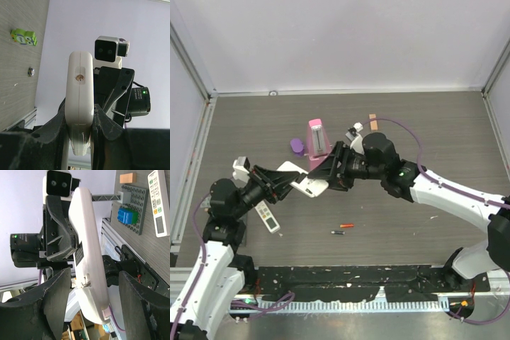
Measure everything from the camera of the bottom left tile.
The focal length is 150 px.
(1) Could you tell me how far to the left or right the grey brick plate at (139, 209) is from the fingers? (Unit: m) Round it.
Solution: 0.12 m to the right
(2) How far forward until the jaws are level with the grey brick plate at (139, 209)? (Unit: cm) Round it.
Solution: about 29 cm
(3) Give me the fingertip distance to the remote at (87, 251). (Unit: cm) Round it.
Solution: about 2 cm
